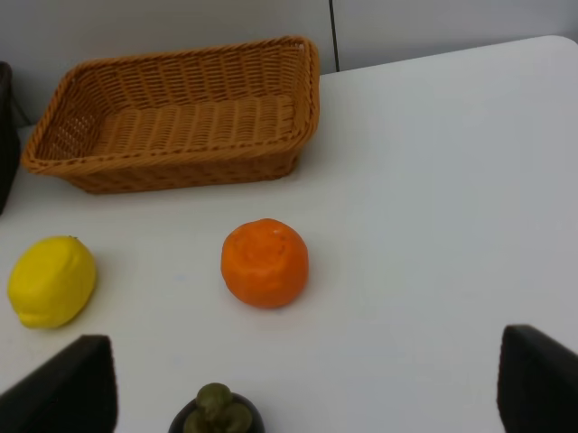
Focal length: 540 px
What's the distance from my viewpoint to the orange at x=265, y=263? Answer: The orange at x=265, y=263 lies at roughly 42 centimeters from the camera.
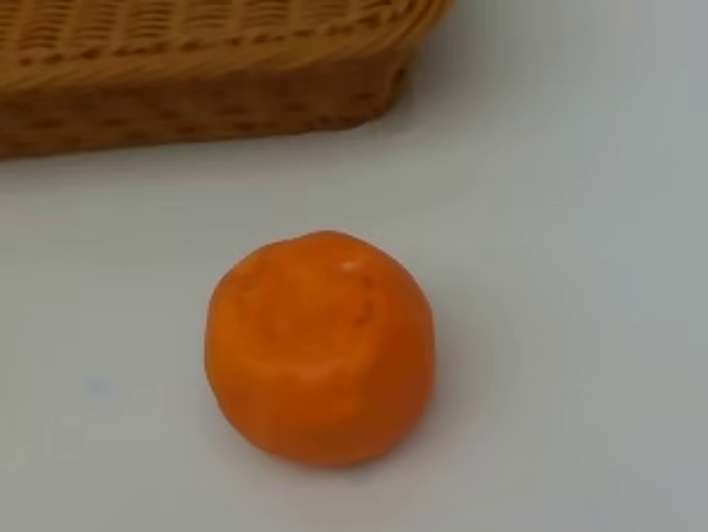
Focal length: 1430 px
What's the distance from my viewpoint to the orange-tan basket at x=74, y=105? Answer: The orange-tan basket at x=74, y=105 lies at roughly 52 centimeters from the camera.
